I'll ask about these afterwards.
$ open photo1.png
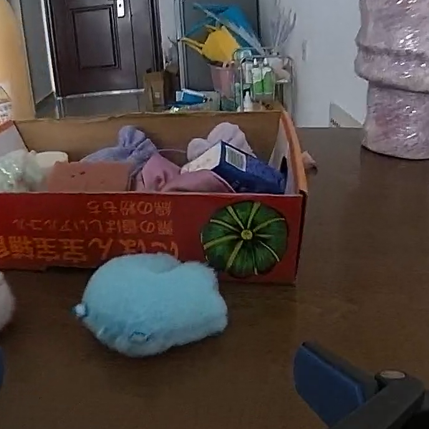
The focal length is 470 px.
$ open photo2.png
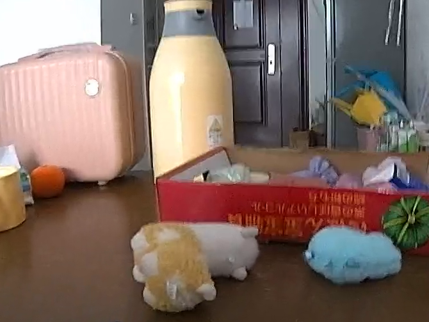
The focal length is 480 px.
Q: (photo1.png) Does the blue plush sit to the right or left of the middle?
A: left
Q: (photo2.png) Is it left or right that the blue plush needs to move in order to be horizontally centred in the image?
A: left
